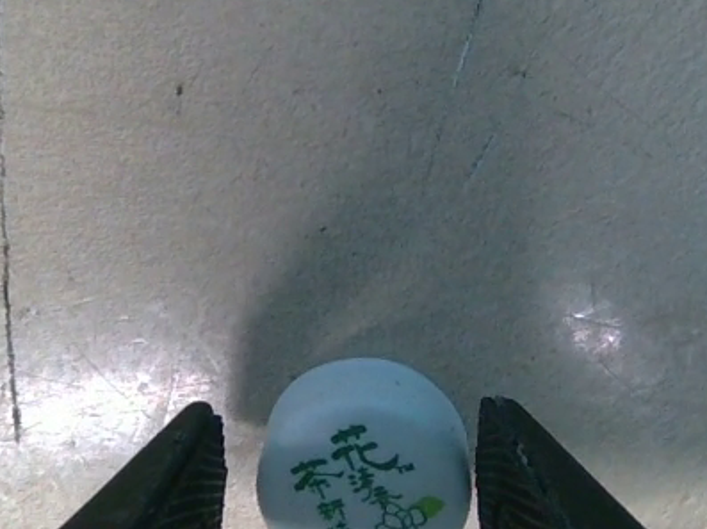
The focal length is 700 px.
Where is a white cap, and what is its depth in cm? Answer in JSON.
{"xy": [364, 472], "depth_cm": 9.2}
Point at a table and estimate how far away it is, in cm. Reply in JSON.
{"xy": [307, 45], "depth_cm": 9.1}
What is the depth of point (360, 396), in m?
0.094
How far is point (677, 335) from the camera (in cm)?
9.7
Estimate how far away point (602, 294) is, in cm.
9.7
